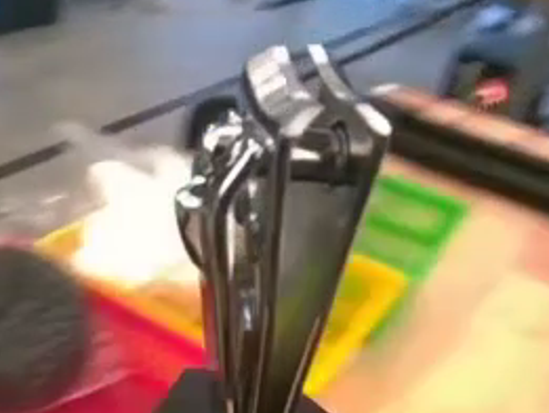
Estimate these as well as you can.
- Compute the depth of the surface at column 404, row 142 in camera coordinates.
- The depth is 0.64m.
- Does the surface at column 493, row 45 lie beyond 1m of the camera? Write 1 for yes and 0 for no.
- 1
- What's the distance to the surface at column 118, row 367 from the camera position?
- Around 0.30m.
- Tell me the distance from the viewpoint to the surface at column 15, row 76.
- 2.98m, roughly.
- Find the depth of the surface at column 219, row 24.
- It's 4.17m away.
- How much distance separates the camera from the surface at column 102, row 51?
- About 3.44m from the camera.
- Distance of the surface at column 125, row 336 from the lens?
- 0.30m, roughly.
- Based on this photo, what's the distance between the surface at column 404, row 142 and the surface at column 493, row 45?
- Straight line: 2.05m.
